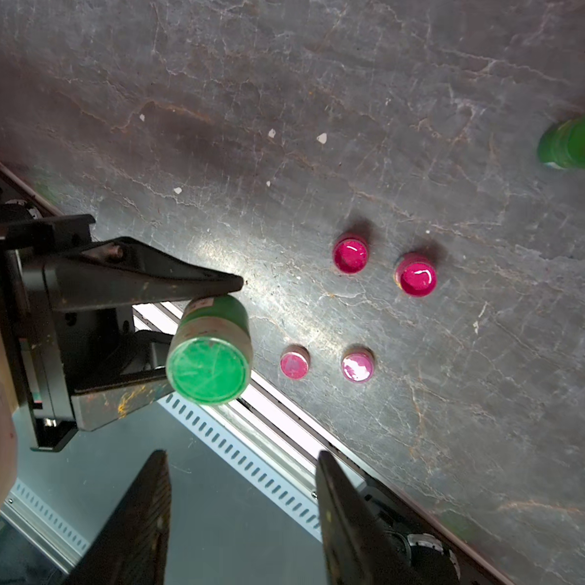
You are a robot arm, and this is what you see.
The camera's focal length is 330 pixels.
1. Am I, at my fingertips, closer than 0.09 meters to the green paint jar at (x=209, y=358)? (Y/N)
Y
